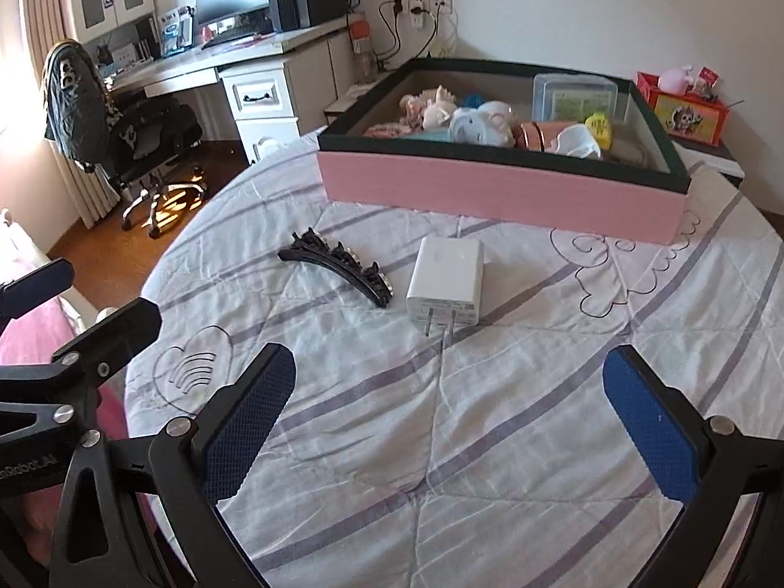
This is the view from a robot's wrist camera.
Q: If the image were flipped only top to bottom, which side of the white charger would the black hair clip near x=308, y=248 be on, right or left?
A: left
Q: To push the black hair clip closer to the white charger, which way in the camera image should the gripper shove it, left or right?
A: right
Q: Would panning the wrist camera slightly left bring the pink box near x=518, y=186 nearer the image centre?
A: no
